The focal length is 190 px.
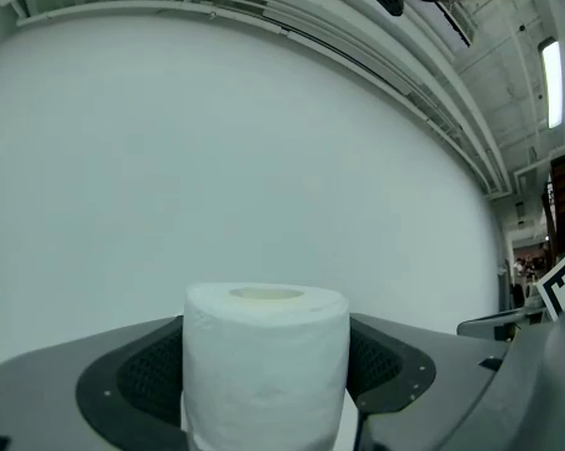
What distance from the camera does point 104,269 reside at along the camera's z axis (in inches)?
13.20

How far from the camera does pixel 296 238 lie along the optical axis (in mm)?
586

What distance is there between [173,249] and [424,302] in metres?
1.17

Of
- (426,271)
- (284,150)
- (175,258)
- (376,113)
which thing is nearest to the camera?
(175,258)

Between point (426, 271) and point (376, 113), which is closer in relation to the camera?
point (426, 271)

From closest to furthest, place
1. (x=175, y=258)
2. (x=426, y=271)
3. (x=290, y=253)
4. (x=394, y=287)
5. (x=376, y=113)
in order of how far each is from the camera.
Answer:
1. (x=175, y=258)
2. (x=290, y=253)
3. (x=394, y=287)
4. (x=426, y=271)
5. (x=376, y=113)

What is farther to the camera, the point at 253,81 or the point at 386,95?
the point at 386,95

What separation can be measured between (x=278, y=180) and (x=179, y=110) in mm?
419

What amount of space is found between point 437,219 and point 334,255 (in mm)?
987

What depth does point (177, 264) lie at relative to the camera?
420 mm

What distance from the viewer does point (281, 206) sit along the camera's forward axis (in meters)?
0.59

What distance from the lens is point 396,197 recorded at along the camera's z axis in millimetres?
900

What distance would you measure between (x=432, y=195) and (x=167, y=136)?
155.6cm

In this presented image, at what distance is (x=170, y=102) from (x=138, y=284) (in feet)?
1.94

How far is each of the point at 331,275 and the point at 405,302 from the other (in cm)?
47.4

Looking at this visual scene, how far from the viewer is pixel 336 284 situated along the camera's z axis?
613 mm

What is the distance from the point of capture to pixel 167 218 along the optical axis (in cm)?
43.4

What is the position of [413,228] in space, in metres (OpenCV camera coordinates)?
(0.713, 0.014, 0.912)

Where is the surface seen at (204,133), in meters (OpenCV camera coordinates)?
(-0.248, -0.301, 0.535)

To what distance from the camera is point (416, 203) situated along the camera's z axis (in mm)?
985

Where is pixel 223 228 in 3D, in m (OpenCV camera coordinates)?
(-0.161, 0.008, 0.494)

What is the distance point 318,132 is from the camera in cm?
76.3

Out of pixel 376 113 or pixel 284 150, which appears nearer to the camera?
pixel 284 150
